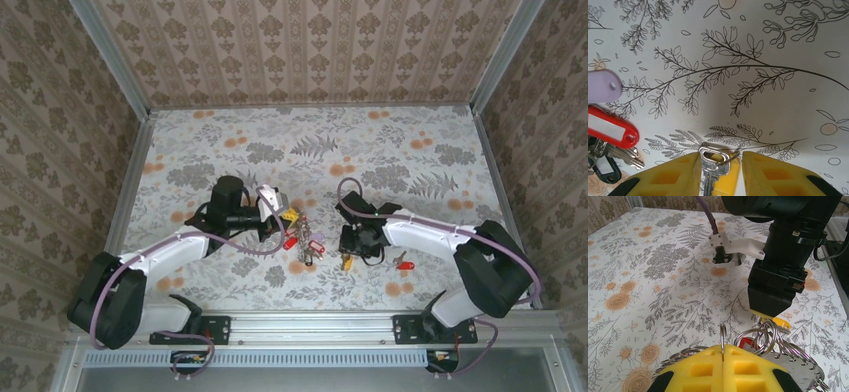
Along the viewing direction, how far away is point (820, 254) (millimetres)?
~418 millimeters.
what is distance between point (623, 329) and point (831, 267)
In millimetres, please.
~466 millimeters.
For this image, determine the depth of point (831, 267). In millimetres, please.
~378 millimeters.
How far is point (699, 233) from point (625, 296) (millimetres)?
~297 millimeters.
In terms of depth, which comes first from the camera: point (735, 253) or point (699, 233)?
Point (735, 253).
